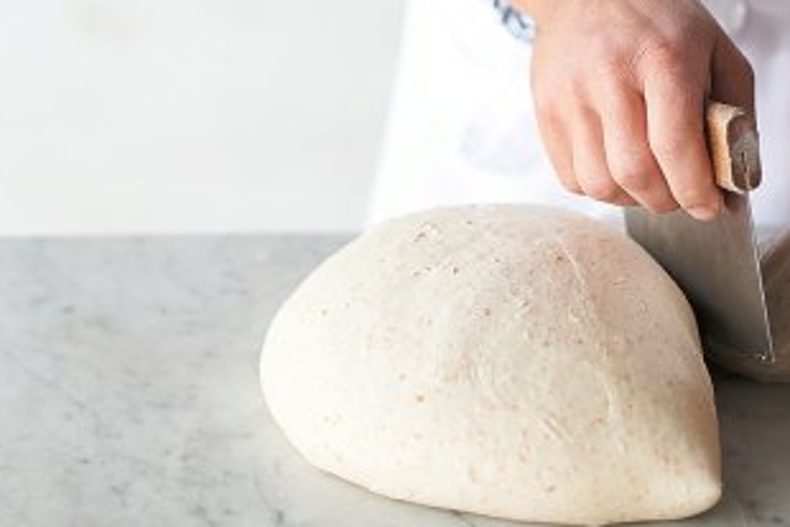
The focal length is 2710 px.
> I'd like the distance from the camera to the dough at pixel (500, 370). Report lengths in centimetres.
119.7cm
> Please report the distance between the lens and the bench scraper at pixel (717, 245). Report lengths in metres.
1.262m
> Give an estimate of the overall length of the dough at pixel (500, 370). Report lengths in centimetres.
20.2cm
